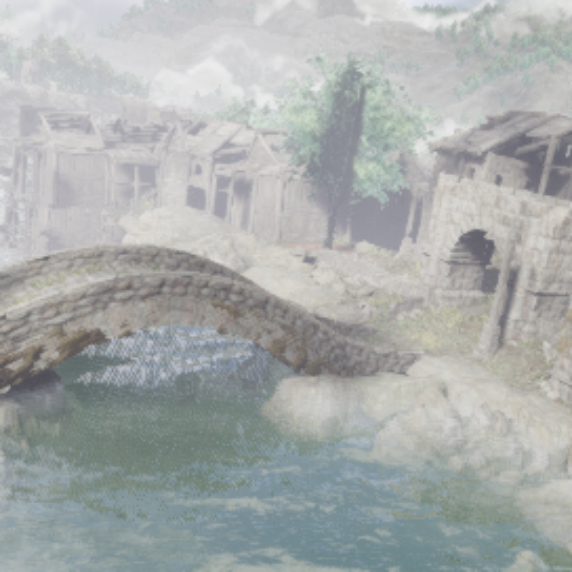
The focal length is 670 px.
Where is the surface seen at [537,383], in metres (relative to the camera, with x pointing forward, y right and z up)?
(24.44, 9.69, -3.73)

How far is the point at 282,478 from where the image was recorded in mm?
19529

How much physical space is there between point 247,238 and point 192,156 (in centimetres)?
2398

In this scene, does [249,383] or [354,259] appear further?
[354,259]

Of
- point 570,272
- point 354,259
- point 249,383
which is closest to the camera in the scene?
point 249,383

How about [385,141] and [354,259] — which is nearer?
[354,259]

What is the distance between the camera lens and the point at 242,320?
2284 centimetres

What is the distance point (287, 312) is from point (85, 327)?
6.34 m

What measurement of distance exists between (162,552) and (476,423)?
11.0 m

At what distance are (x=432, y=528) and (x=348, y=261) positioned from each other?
26060 mm

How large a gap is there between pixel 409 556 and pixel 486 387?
9932 millimetres

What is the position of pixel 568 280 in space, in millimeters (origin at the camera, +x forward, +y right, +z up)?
(28135, 12442, 296)

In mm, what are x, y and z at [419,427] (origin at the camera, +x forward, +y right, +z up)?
(21700, 4466, -4747)

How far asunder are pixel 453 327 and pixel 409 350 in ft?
9.74

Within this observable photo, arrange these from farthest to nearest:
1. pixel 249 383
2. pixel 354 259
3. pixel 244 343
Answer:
pixel 354 259, pixel 244 343, pixel 249 383

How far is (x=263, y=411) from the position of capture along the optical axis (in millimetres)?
23969

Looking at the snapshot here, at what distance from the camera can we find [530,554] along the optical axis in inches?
570

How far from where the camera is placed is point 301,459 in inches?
815

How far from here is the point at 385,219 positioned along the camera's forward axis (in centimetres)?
5672

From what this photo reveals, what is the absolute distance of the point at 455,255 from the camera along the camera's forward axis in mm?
31953

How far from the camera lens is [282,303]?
23430 mm

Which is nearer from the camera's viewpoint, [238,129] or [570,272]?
[570,272]

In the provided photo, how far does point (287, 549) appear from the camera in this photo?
16104mm
